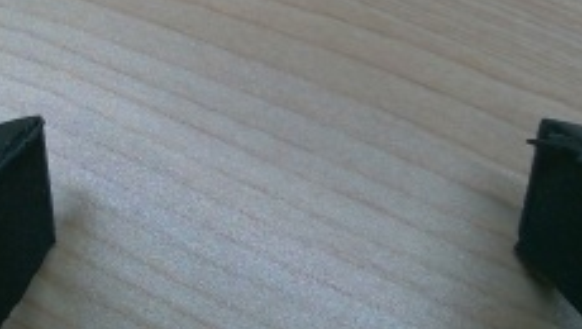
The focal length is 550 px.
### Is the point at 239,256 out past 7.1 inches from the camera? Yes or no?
No.

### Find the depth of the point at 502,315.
Maybe 4.0 inches.

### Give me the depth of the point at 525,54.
Looks like 4.8 inches.

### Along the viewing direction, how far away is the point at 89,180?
4.1 inches from the camera.

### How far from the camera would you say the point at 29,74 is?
The point at 29,74 sits about 4.3 inches away.

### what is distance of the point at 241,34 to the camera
The depth is 4.7 inches.

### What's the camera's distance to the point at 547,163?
It's about 3.4 inches away.

